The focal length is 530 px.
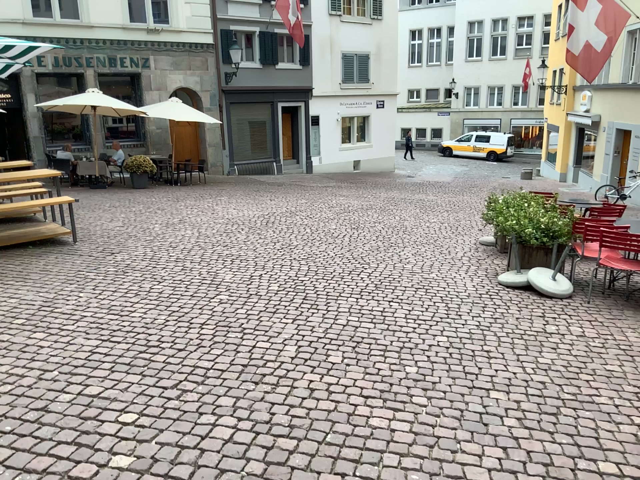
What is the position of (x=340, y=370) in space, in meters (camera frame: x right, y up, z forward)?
(0.17, -0.88, 3.63)

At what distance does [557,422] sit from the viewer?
118 inches

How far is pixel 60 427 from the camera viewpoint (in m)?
2.74

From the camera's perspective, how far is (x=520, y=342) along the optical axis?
4250mm

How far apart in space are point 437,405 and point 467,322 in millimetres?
1705

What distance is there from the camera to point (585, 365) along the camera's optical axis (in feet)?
12.6

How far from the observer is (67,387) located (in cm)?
320

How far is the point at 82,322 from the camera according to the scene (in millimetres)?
4402

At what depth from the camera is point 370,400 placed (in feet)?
10.5

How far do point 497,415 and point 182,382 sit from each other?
1899 millimetres

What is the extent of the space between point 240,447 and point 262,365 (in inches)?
41.3

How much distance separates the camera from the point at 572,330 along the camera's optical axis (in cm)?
459

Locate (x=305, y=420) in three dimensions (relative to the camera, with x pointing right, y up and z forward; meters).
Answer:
(-0.05, -0.99, 2.92)

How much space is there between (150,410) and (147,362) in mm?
699

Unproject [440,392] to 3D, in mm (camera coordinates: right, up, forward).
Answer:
(782, -949, 3316)

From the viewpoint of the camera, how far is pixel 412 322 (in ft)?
15.4
